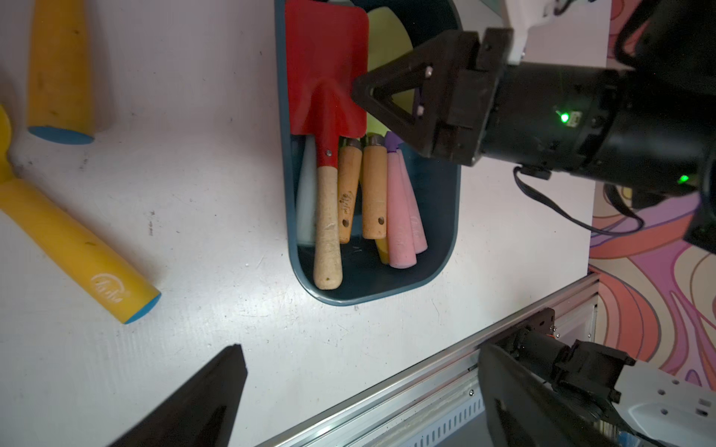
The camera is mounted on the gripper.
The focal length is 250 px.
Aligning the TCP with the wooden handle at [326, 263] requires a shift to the left.
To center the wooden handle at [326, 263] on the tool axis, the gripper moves 24 millimeters left and 23 millimeters down.
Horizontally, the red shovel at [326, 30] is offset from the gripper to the left.
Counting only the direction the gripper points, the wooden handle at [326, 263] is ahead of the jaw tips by 91 millimeters.
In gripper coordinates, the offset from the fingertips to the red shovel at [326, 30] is 24 millimeters left, 122 millimeters up and 165 millimeters forward.
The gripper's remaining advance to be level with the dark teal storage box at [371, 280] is 117 millimeters.
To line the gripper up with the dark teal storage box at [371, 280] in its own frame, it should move 11 millimeters right and 60 millimeters down.
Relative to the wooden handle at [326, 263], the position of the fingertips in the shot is lower.
